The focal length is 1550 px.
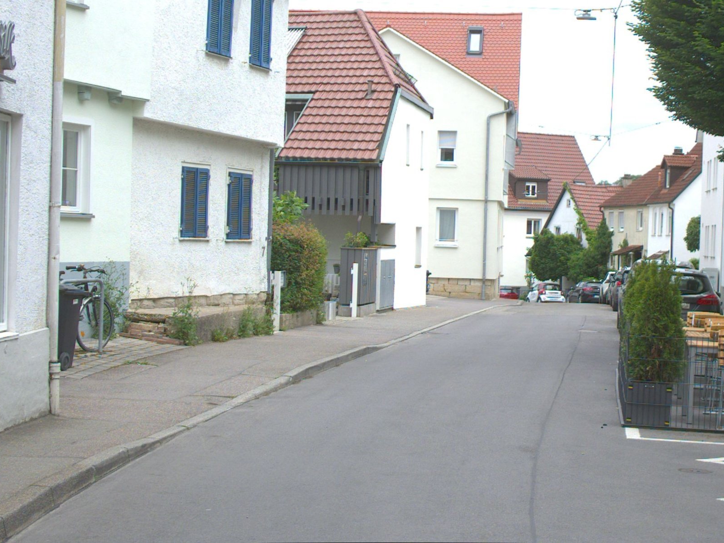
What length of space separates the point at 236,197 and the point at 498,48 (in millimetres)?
41998

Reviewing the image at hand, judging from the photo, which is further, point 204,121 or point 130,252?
point 204,121

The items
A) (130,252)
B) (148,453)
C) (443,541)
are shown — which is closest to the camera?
(443,541)

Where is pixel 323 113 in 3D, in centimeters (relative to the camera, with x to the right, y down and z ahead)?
(-102, -412, 4077)

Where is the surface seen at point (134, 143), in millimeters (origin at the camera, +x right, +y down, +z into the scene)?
(-3137, -1748, 21373)

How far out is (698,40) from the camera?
22.0m

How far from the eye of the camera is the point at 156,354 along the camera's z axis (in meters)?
19.5

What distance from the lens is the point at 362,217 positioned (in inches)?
1625

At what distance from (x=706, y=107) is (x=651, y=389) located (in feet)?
30.8

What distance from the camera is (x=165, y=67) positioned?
2161 cm

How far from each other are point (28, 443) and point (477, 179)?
48061 mm

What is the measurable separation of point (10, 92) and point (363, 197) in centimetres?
2795

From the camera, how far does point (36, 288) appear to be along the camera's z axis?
12.2m

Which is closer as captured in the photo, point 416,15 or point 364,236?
point 364,236

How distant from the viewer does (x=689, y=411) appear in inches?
636

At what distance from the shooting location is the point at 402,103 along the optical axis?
40.1 metres

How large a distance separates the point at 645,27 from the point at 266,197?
6.75m

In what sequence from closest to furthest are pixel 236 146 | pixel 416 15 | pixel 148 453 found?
pixel 148 453 → pixel 236 146 → pixel 416 15

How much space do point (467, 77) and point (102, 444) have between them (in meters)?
48.3

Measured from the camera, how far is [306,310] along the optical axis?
29.2 m

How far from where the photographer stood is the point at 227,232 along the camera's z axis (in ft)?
79.9

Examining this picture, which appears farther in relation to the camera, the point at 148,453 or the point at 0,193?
the point at 0,193

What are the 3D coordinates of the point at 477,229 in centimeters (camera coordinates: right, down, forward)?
(439, -158, 5885)
